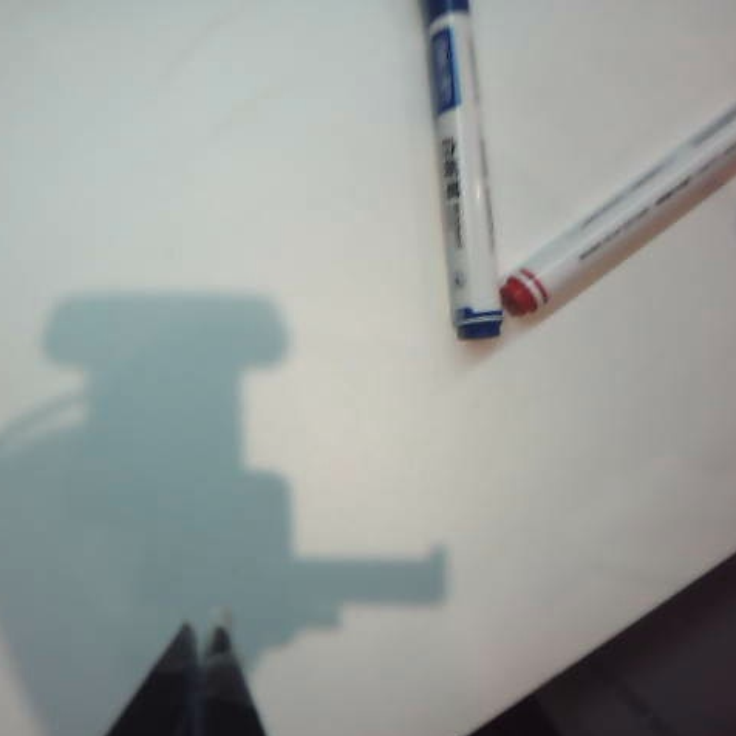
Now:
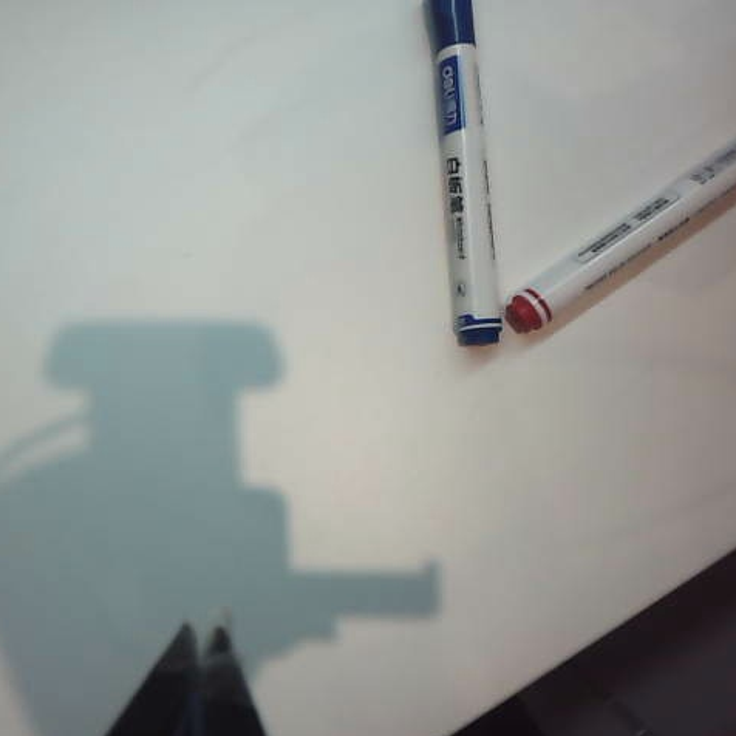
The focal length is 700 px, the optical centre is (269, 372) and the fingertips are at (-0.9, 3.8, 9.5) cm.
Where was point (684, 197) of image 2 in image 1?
[680, 161]
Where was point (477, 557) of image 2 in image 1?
[484, 545]
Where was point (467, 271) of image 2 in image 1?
[466, 261]
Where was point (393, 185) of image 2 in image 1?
[386, 170]
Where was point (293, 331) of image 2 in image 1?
[295, 314]
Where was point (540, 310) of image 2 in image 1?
[535, 291]
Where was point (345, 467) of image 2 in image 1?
[348, 454]
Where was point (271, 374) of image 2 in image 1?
[276, 351]
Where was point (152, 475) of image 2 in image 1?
[153, 458]
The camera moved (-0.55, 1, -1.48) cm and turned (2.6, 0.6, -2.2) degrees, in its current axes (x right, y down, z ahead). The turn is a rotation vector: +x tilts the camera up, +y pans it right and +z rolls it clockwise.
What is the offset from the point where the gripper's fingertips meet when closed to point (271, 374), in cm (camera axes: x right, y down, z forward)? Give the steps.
Match in image 1: (276, 351)
Lens distortion: small
Corrected for the turn = (276, 351) rotated by (-2.6, -0.6, 2.2) degrees = (269, 383)
Shift in y = 383 - 374 = 9 px, too small to triangulate
Estimated depth ≈ 27.4 cm
Right of the camera = (x - centre x) × depth / focal length = (271 - 269) × 27.4 / 700 = 0.1 cm
Down from the camera = (y - centre y) × depth / focal length = (374 - 372) × 27.4 / 700 = 0.1 cm
Offset = (right, down, depth) - fingertips = (0.1, 0.1, 27.4) - (-0.9, 3.8, 9.5) = (1.0, -3.7, 17.9) cm
Between the fingers? no
